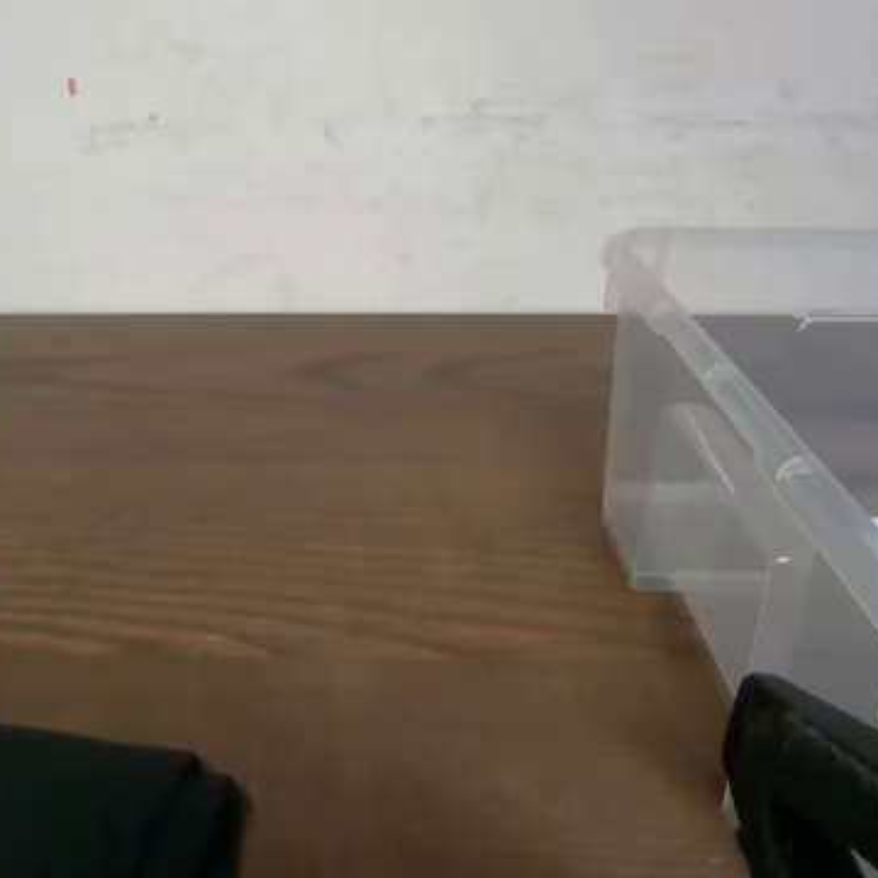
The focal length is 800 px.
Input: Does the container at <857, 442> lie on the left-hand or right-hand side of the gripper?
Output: Right, judging by the image.
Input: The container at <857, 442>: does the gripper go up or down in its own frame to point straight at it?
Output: Go down.
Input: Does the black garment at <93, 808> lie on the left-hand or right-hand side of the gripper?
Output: Left, judging by the image.
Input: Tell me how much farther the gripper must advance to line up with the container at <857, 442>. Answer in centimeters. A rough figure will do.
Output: Around 27 centimeters forward.
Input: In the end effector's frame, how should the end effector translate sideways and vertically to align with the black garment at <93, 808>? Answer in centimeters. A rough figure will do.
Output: You'd move 7 centimeters left and 12 centimeters down.
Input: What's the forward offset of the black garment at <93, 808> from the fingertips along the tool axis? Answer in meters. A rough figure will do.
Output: 0.08 meters from the fingertips.
